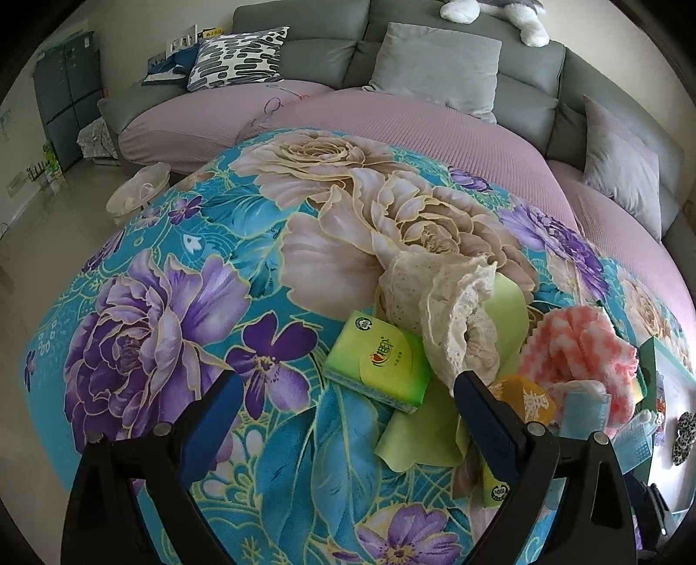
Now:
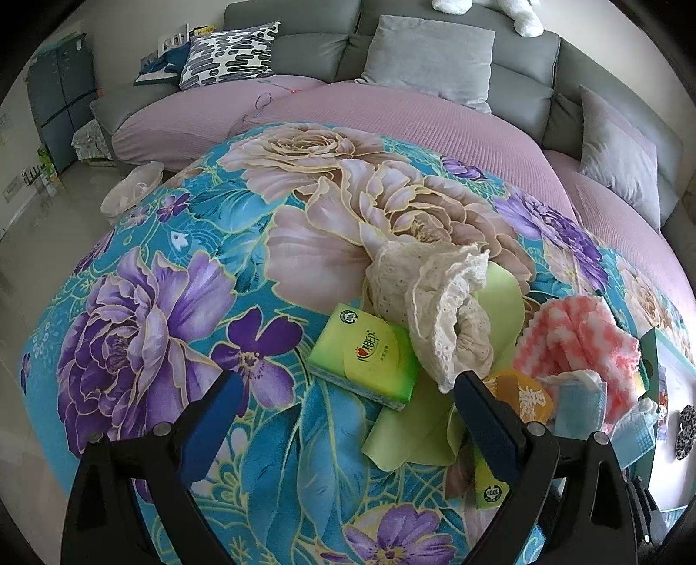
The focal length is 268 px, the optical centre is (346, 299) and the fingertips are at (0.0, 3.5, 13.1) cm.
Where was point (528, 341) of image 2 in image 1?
[531, 348]
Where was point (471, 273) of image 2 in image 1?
[480, 284]
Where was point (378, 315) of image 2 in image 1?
[391, 322]
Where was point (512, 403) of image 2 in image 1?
[513, 404]
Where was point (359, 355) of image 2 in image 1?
[374, 361]
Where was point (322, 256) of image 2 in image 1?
[335, 264]
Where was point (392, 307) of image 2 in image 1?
[404, 315]
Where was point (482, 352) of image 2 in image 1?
[489, 358]
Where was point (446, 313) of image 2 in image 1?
[457, 321]
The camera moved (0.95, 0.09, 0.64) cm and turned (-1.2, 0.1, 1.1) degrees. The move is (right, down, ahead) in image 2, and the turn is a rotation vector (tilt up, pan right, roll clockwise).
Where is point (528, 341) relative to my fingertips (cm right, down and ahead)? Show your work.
In image 1: (531, 348)
Lens distortion: too large to triangulate
Depth by eye ≈ 17.5 cm
Right of the camera ≈ 14.4 cm
Down from the camera ≈ 3.3 cm
Offset = (right, down, depth) - fingertips = (14.4, 3.3, 17.5) - (0.0, 3.5, 13.1) = (14.4, -0.2, 4.4) cm
Would the fingertips close on that exact spot? no
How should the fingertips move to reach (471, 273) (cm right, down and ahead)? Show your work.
In image 1: (480, 284)
Lens distortion: small
Corrected for the turn = (480, 284) rotated by (1.2, -0.1, -1.1) degrees = (479, 276)
Parallax in x = 479 - 471 = 8 px, too small to triangulate
Depth by eye ≈ 14.7 cm
Right of the camera ≈ 7.4 cm
Down from the camera ≈ -1.5 cm
Offset = (right, down, depth) - fingertips = (7.4, -1.5, 14.7) - (0.0, 3.5, 13.1) = (7.4, -5.0, 1.6) cm
Would the fingertips close on that exact spot? no
